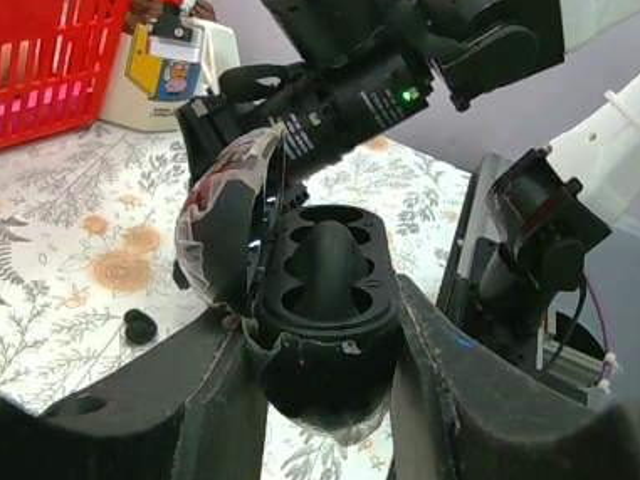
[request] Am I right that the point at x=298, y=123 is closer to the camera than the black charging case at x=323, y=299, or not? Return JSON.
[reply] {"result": false}
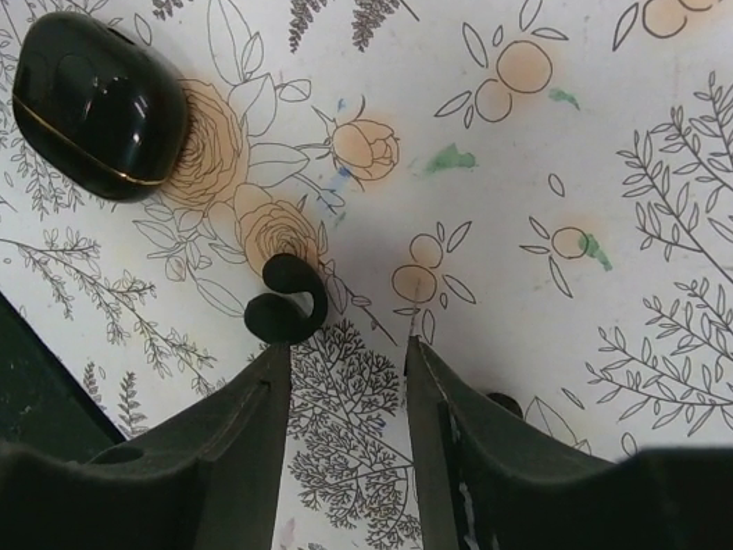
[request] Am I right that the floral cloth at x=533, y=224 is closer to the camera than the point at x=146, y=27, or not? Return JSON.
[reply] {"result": true}
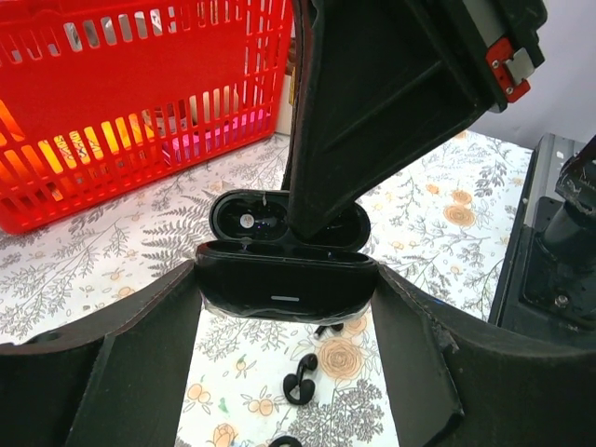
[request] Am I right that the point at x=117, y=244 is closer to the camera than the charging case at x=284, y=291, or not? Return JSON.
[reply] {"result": false}
